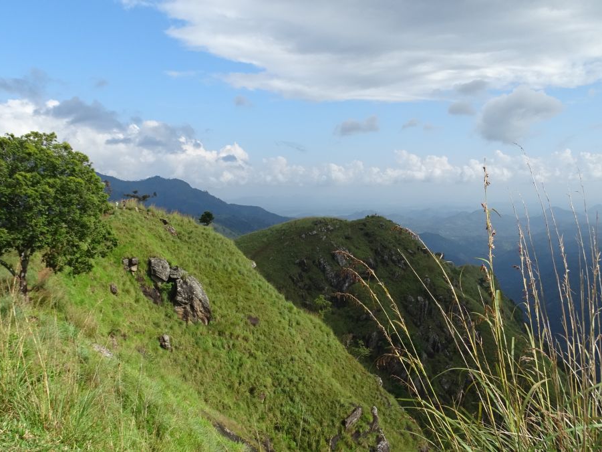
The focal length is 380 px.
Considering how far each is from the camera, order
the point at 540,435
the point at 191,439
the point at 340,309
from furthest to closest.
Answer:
1. the point at 340,309
2. the point at 191,439
3. the point at 540,435

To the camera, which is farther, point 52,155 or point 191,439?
point 52,155

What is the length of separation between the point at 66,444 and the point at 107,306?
20.2 meters

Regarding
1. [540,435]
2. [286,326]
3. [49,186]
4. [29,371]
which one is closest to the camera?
[540,435]

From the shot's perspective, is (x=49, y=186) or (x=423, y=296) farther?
(x=423, y=296)

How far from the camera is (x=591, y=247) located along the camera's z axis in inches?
143

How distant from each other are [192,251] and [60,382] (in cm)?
2935

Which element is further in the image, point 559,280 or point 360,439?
point 360,439

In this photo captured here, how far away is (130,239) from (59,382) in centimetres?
2557

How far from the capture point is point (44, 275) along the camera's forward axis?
67.2 ft

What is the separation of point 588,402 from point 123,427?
18.3ft

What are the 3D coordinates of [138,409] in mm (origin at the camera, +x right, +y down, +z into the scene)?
(-3111, 3507, 7042)

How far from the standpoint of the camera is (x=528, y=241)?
4.49 m

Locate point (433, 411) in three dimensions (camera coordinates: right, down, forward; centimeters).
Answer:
(126, 179, 373)

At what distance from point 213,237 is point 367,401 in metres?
20.9

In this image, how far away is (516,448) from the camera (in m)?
3.29

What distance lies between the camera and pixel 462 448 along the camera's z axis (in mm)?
3638

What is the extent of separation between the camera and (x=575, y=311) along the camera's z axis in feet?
12.1

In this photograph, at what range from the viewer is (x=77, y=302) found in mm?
20544

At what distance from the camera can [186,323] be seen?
1044 inches

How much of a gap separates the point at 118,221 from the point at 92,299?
33.1 ft

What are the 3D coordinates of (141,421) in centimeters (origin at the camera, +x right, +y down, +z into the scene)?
(-288, 353, 665)

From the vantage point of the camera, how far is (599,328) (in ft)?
12.6
